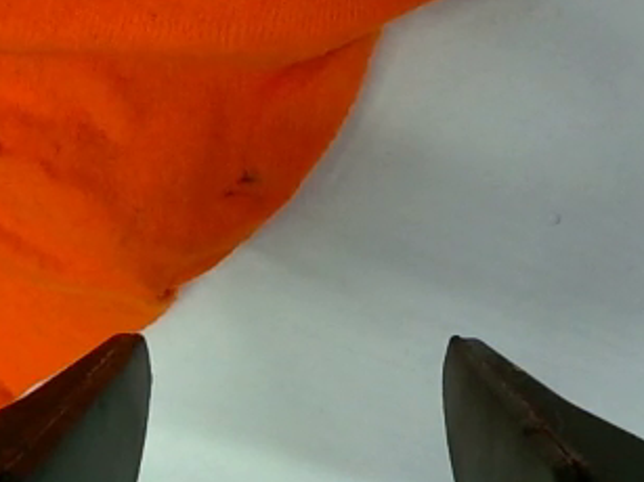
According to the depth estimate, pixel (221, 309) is 19 centimeters from the camera.
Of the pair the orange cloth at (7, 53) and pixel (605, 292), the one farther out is pixel (605, 292).
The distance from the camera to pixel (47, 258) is 17 centimeters.
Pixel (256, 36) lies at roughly 15 centimeters from the camera.
